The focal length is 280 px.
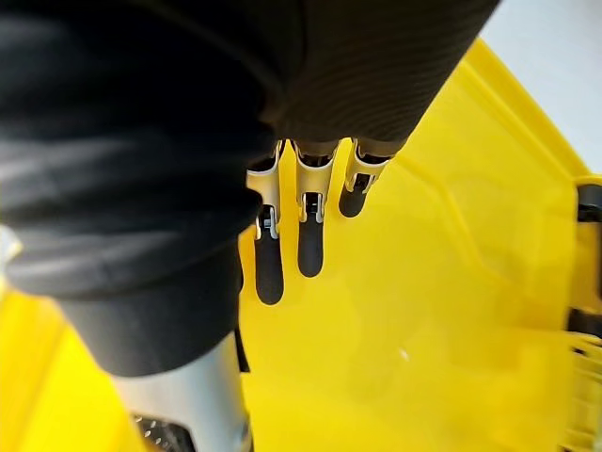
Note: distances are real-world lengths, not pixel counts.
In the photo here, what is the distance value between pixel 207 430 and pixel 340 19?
0.09m

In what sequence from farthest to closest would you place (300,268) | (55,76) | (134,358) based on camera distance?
(300,268) → (134,358) → (55,76)

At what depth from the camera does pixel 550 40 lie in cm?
35.0

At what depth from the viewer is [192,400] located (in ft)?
0.20

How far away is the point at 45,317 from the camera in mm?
123

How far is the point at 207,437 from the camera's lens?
0.217 feet

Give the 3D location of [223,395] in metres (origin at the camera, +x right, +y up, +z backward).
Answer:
(-0.016, -0.037, -0.067)

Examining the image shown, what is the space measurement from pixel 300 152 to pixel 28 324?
13.6 cm

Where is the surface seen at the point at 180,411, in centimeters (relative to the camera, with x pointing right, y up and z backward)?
(-2.4, -3.8, -6.2)

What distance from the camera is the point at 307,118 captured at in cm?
7.2

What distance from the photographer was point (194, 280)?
56 mm

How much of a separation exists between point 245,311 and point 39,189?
11.9cm

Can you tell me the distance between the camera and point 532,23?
339mm

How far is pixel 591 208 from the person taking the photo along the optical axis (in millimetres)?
267

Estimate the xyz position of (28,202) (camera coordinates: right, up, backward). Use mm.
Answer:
(-40, 5, -42)

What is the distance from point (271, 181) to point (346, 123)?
0.187ft

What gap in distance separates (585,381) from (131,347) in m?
0.33

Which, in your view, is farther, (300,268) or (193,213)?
(300,268)

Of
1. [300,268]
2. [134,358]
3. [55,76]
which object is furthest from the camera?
[300,268]

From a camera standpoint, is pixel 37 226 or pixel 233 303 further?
pixel 233 303

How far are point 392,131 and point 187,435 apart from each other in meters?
0.10

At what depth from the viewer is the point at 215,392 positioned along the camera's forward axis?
0.07 metres
